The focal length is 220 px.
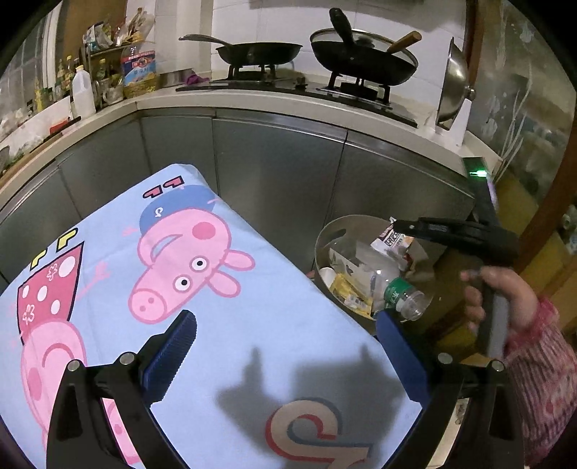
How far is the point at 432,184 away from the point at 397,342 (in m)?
0.48

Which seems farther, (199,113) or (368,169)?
(199,113)

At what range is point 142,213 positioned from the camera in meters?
0.30

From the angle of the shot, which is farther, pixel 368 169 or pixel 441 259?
pixel 441 259

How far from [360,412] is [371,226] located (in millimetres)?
317

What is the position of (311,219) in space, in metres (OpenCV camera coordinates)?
(0.074, -0.084, 0.644)

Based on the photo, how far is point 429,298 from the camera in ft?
0.92

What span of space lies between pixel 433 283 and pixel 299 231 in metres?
0.46

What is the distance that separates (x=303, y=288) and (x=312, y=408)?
131mm

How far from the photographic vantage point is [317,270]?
12.09 inches

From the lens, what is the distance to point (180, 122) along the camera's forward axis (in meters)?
0.57

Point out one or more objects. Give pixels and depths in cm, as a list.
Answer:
- round metal bin (325, 235): 36.5 cm

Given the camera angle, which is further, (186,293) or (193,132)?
(193,132)

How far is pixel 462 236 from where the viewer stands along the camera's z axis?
0.16 m

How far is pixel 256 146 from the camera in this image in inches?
21.50

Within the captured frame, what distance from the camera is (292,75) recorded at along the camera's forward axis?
77.9cm

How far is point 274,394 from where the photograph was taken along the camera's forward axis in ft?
0.58

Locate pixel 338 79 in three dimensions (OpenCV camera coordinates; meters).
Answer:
(0.179, -0.577, 0.582)
